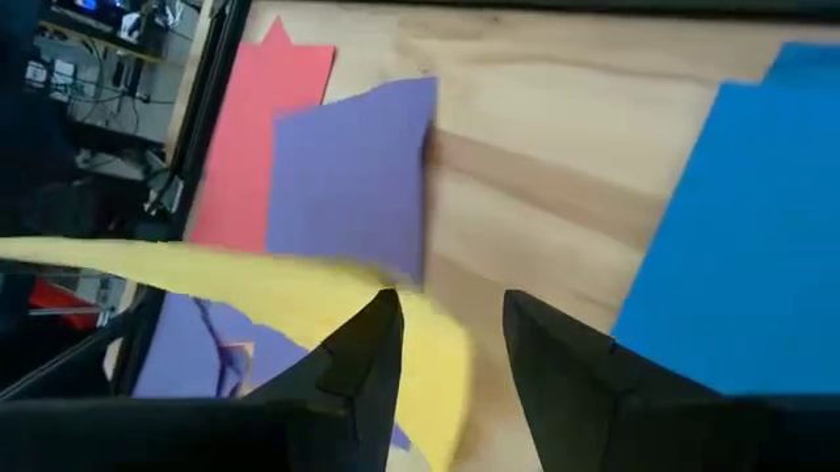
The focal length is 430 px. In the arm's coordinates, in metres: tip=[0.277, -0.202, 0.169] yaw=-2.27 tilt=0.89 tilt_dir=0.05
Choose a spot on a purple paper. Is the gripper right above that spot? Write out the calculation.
Purple paper: at (345, 209)
Spot straight below the gripper: (634, 328)
Offset right in the image ≈ -0.242 m
Offset up in the image ≈ 0.117 m
Image right, in the arm's axes = (cos(yaw), sin(yaw)) = (cos(-2.27), sin(-2.27)) = (-0.644, -0.765)
Image up, in the arm's axes = (-sin(yaw), cos(yaw)) = (0.765, -0.644)
Move = offset right × image right + offset up × image up = -0.242 × (-0.644, -0.765) + 0.117 × (0.765, -0.644) = (0.245, 0.110) m
New position = tip + move = (0.277, -0.202) + (0.245, 0.110) = (0.522, -0.092) m
Distance to move = √(0.245² + 0.110²) = 0.269 m
Lined up (within 0.02 m)? 0.269 ≥ 0.02, so no
